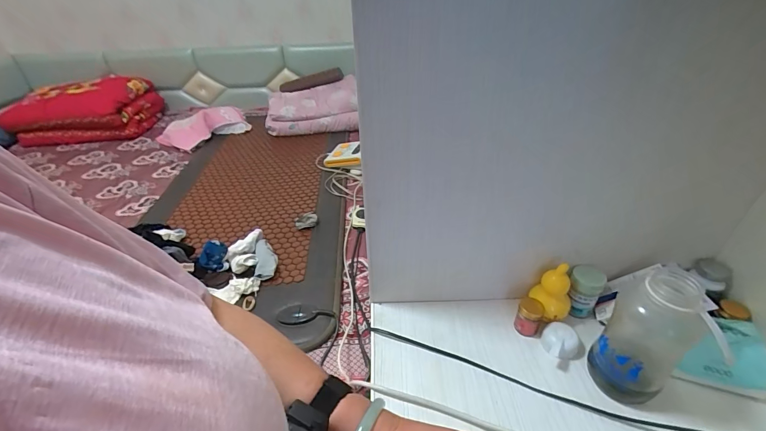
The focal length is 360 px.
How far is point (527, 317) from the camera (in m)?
0.572
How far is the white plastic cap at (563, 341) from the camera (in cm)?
55.8
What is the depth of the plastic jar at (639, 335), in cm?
47.2
